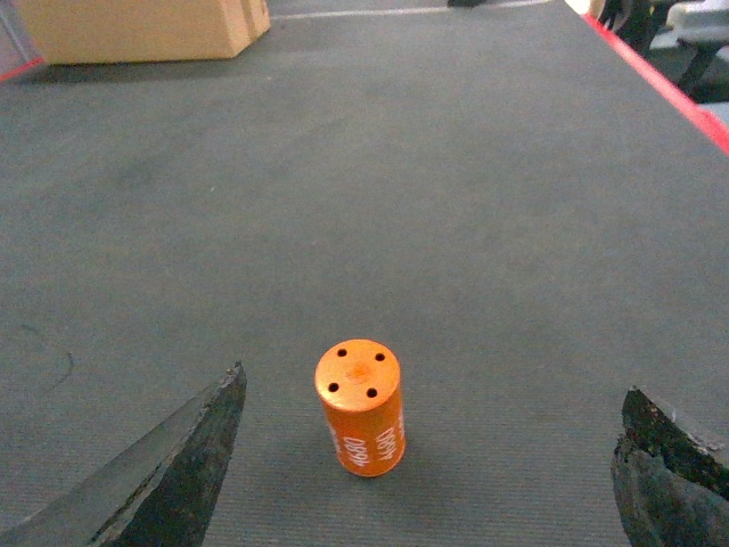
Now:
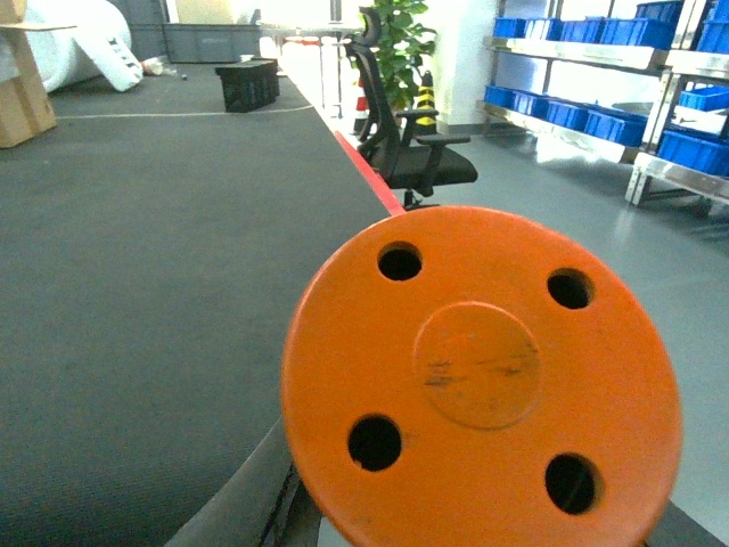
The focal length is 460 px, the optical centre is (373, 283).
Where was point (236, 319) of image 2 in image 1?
[593, 390]
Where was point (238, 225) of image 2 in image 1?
[527, 192]
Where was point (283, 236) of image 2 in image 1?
[601, 220]
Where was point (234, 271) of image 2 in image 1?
[552, 283]
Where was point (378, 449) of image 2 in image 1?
moved
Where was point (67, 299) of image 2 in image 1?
[338, 303]
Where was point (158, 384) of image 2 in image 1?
[513, 518]
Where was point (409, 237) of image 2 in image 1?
moved
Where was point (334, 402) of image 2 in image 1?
moved
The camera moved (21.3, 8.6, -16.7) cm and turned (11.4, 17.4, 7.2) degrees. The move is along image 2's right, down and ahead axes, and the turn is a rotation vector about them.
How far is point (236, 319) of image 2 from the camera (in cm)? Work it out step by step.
Match in image 1: (593, 390)
Lens distortion: small
Without the rotation = (593, 390) rotated by (-11.4, -17.4, -7.2) degrees = (463, 457)
Parallax in x = 463 - 236 = 227 px
Pixels from centre = 463 - 373 = 90 px
Depth = (focal length * move right - pixels from centre * move ahead) / parallax = (460 * 21.3 - 90 * (-16.7)) / 227 = (9798 - (-1503)) / 227 = 11301 / 227 = 49.8 cm
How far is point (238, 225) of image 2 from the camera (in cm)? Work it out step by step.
Match in image 1: (527, 192)
Lens distortion: small
Without the rotation = (527, 192) rotated by (-11.4, -17.4, -7.2) degrees = (374, 278)
Parallax in x = 374 - 238 = 136 px
Pixels from centre = 374 - 373 = 1 px
Depth = (focal length * move right - pixels from centre * move ahead) / parallax = (460 * 21.3 - 1 * (-16.7)) / 136 = (9798 - (-16.7)) / 136 = 9814.7 / 136 = 72.2 cm
